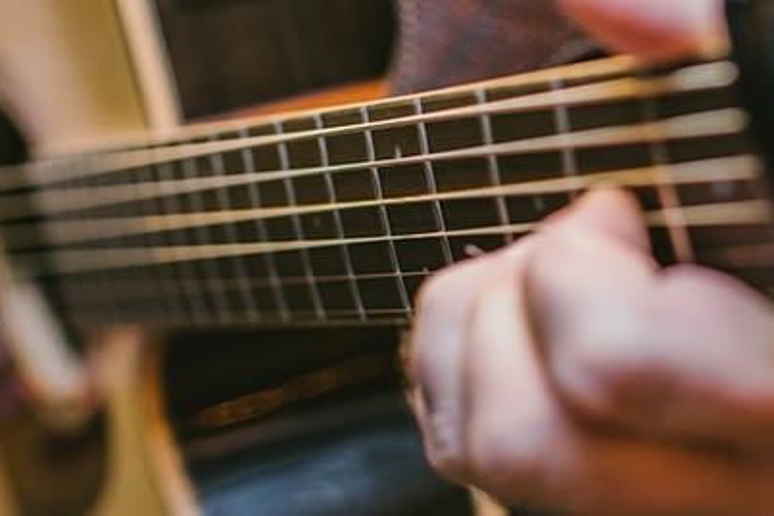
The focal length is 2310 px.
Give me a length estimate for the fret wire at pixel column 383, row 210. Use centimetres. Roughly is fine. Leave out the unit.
5
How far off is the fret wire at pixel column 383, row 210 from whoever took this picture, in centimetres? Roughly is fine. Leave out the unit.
57
